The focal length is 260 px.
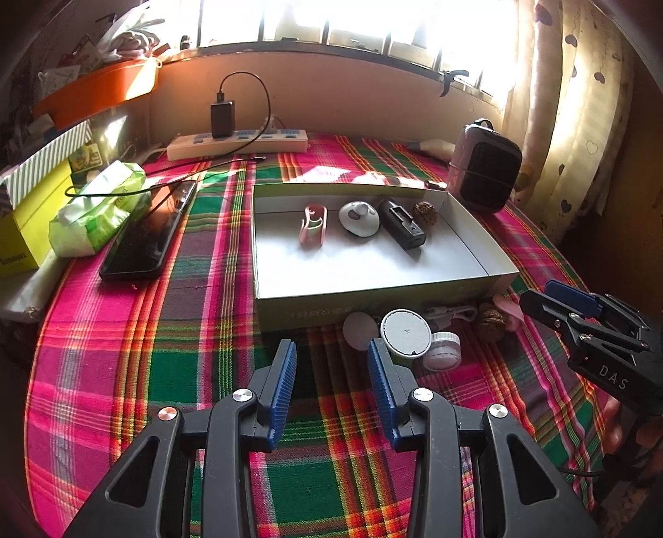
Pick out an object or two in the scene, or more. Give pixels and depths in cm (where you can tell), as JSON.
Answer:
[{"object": "pink clip", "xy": [314, 222], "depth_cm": 23.5}, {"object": "walnut", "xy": [425, 213], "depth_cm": 26.5}, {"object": "small clear jar", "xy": [443, 349]}, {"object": "white round gadget", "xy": [359, 218], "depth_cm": 24.3}, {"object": "power strip", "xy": [238, 142], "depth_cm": 36.1}, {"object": "shallow white box", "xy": [476, 252], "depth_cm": 25.8}]

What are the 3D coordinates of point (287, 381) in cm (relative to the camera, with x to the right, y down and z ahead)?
(-1.7, 3.9, 9.3)

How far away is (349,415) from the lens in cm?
13.8

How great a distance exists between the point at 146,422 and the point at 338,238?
22.3cm

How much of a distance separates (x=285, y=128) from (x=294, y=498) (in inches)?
24.01

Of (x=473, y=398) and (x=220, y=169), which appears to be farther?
(x=220, y=169)

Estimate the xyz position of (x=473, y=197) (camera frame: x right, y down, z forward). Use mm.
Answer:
(216, -127, 328)

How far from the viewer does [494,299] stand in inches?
7.41

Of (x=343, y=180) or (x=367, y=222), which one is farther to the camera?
(x=343, y=180)

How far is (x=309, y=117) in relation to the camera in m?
0.48

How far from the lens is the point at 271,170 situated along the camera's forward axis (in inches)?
13.12

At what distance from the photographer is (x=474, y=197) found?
32.8cm

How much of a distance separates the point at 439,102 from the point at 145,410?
2.449 ft

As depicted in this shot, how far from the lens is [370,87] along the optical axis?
0.45 m

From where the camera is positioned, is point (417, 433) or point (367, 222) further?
point (367, 222)

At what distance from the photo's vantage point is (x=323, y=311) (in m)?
0.16

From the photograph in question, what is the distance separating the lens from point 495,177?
0.30m

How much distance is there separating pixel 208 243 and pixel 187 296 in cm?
6.4
